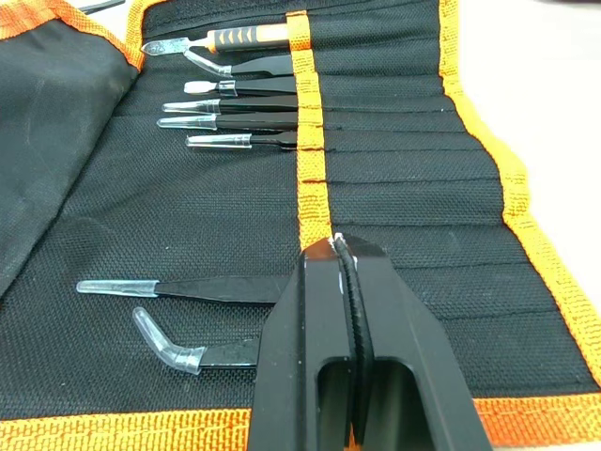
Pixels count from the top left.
Is it the surface at (491, 410) or the surface at (253, 261) that's farther from the camera?
The surface at (253, 261)
Tell me the distance from the camera to the surface at (309, 39). Measure in millimeters.
174 mm
What's the as-the-crow-flies distance from the surface at (577, 243) to the surface at (50, 251) (millimeters)?
159 mm
Let me know the depth of the surface at (223, 363). Measure in millimeters.
91 mm
Find the distance between the surface at (577, 243) and the camera. Measure in millimeters.
108 mm
Range to the surface at (67, 271) (millimeters)?
110 mm
Where along the depth axis is the surface at (50, 251), counting from the camera (millimeters)?
116 mm
